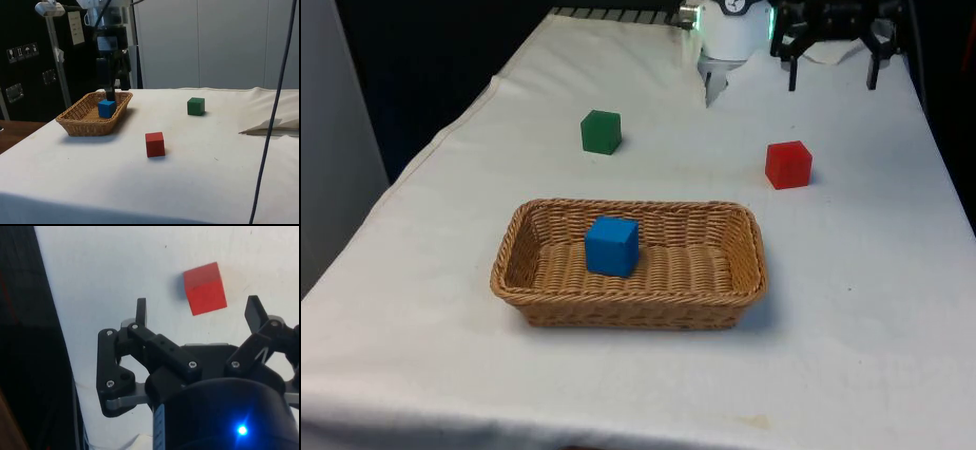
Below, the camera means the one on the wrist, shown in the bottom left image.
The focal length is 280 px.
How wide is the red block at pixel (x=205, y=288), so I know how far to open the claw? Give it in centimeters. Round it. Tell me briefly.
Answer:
The real-world width of the red block at pixel (x=205, y=288) is close to 5 centimeters.
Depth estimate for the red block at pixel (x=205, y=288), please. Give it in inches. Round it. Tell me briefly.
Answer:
In this image, the depth of the red block at pixel (x=205, y=288) is roughly 15 inches.
